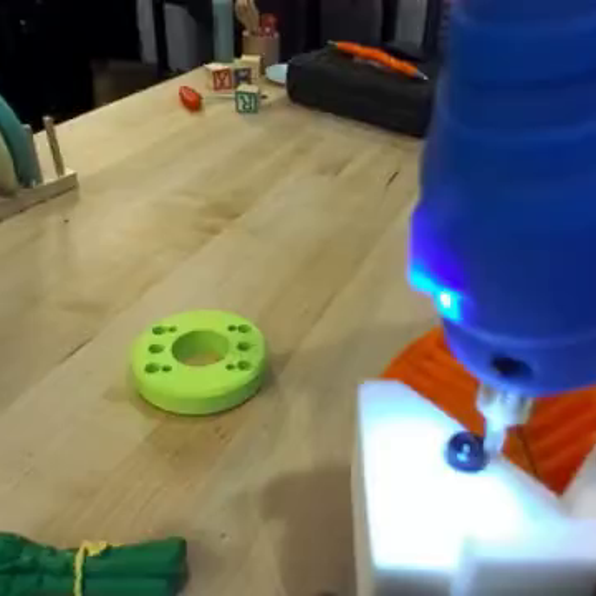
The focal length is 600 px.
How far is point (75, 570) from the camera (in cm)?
27.4
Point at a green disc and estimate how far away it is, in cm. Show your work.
Location: (199, 356)
Opposite edges: (131, 363), (265, 363)
Span in pixels = 265 - 131 = 134 px
Real span: about 8.5 cm
Depth = focal length * real span / span in pixels = 600 * 8.5 / 134 = 38.1 cm
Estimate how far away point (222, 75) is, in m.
0.915
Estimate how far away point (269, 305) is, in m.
0.476
